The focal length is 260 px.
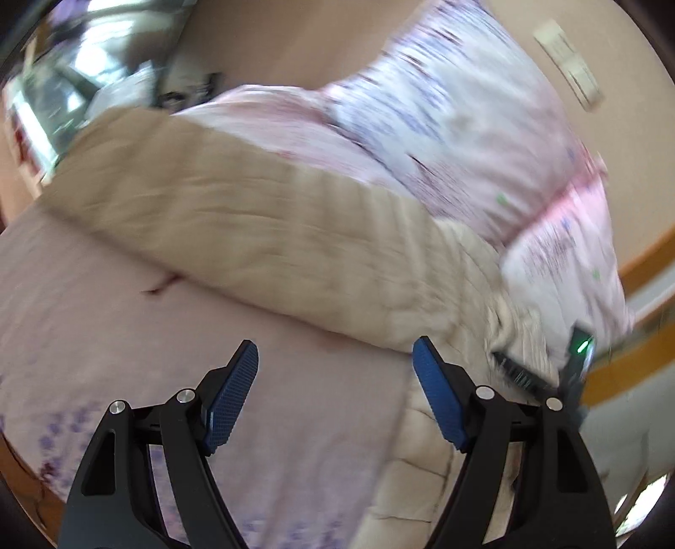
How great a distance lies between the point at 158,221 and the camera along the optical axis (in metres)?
0.129

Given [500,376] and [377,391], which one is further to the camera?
[500,376]

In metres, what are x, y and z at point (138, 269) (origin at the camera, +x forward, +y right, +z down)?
(0.119, -0.115, -0.003)

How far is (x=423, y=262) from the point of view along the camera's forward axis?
24.6cm

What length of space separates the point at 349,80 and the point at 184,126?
13.21 inches

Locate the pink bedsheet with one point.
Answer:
(106,330)

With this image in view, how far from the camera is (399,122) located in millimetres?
338

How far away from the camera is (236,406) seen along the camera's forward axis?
80 mm

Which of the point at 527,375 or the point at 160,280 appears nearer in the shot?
the point at 160,280

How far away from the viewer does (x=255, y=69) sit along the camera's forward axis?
0.450 meters

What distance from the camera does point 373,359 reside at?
0.192m

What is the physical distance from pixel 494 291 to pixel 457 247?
113 millimetres

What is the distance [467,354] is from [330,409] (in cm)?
16.3

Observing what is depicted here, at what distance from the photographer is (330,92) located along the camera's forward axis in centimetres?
36.3

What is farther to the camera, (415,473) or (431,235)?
(431,235)

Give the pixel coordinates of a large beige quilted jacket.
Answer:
(270,237)

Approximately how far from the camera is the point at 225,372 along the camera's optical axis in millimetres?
81

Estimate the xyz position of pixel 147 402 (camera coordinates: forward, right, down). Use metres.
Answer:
(0.093, -0.094, 0.063)

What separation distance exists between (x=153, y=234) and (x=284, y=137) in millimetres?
196
